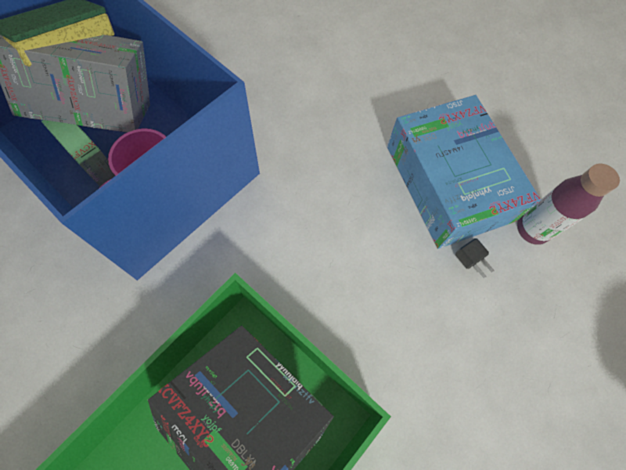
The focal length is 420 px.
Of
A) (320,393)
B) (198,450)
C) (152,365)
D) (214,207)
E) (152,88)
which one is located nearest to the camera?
(198,450)

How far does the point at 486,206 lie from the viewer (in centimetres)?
47.2

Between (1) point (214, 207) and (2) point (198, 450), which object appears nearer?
(2) point (198, 450)

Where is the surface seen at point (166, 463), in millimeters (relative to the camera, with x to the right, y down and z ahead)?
(-147, 229, 424)

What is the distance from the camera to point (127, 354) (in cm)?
46.4

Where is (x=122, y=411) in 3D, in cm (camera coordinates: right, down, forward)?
(-18.9, 17.5, 41.8)

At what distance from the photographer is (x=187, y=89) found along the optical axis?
51.2 centimetres

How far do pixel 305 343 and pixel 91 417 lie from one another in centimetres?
19.8

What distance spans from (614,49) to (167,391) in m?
0.780

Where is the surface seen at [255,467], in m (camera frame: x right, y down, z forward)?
(-0.043, 0.175, 0.318)

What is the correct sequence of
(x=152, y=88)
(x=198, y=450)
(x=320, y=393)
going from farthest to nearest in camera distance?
(x=152, y=88), (x=320, y=393), (x=198, y=450)

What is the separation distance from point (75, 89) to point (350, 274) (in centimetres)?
36.0

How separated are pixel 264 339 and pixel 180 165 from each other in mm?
208

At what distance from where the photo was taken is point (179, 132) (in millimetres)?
373

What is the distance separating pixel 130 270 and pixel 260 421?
23.2 cm

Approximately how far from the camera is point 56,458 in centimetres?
36.2

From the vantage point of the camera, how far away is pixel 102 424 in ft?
1.300

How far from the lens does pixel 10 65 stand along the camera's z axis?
42.2cm

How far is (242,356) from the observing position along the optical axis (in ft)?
1.225

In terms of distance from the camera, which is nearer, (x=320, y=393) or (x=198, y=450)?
(x=198, y=450)

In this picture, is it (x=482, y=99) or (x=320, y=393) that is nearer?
(x=320, y=393)

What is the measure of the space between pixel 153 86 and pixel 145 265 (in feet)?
0.887

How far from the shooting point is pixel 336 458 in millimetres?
430
